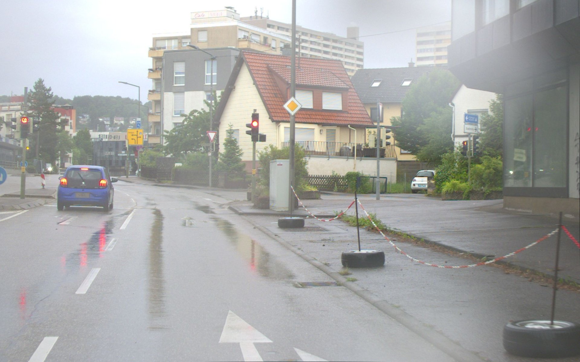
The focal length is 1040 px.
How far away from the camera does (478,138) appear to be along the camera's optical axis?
54.9 metres

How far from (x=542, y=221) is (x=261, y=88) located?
48.4 m

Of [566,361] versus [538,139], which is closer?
[566,361]

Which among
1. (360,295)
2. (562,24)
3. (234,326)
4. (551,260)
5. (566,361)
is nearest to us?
(566,361)

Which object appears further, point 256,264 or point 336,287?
point 256,264

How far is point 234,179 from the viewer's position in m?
65.0

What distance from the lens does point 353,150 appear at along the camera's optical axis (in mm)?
69398

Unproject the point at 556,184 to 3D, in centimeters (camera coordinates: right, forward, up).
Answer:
(647, 2496, -18)

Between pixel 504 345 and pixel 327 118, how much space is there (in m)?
60.4

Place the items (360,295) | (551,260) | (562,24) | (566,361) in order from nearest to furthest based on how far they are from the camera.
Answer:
(566,361), (360,295), (551,260), (562,24)

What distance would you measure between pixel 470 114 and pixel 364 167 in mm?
9872

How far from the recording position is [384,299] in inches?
446

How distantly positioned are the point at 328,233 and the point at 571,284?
373 inches

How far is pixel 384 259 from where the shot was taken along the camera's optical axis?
1465 centimetres

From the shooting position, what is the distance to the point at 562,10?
20.2m

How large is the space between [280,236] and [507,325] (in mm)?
11750

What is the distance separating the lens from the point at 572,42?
2054cm

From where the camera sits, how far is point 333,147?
68.7 m

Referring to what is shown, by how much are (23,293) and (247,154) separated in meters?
54.5

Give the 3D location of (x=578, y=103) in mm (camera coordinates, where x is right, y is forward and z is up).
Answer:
(6398, 22804, 1615)

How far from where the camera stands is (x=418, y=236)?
19878mm

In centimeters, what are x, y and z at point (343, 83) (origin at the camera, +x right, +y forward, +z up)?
(378, 6988, 629)

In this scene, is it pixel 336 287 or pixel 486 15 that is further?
pixel 486 15
